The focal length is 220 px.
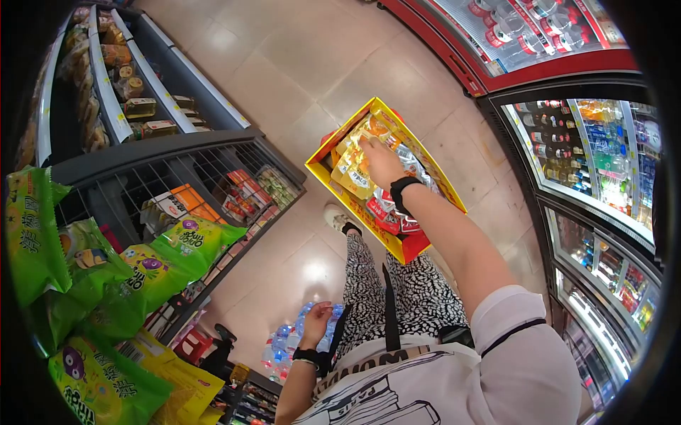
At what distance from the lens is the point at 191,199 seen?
396 mm

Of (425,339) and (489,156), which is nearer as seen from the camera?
(425,339)

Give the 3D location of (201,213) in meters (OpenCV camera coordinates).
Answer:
(-0.292, 0.004, 0.401)

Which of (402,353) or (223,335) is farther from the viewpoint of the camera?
(223,335)

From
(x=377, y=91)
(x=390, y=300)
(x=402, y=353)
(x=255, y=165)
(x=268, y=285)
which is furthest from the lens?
(x=268, y=285)

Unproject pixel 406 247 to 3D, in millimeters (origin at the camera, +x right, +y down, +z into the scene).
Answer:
(181, 95, 546)

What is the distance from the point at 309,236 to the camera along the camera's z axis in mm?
1209

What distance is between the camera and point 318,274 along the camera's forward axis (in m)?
1.30

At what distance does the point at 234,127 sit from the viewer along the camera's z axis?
0.87 m

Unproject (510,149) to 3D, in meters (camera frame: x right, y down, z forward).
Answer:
(0.884, -0.317, 0.821)

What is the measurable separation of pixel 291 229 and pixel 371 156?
0.85 meters

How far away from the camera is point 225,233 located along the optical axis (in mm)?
314

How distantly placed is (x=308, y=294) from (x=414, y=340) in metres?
1.17

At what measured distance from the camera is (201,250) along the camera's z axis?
0.26m

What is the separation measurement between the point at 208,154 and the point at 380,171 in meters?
0.49

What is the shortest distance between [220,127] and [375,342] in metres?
1.03

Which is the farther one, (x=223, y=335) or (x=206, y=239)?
(x=223, y=335)

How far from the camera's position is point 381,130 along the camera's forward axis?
527 millimetres

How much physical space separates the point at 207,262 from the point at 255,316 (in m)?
1.53

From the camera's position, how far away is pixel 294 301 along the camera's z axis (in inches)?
55.67

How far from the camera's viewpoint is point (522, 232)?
1.05 meters

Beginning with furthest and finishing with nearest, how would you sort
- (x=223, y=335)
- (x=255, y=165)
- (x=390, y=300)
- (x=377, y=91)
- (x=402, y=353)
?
(x=223, y=335)
(x=377, y=91)
(x=255, y=165)
(x=390, y=300)
(x=402, y=353)

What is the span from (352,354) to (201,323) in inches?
78.17
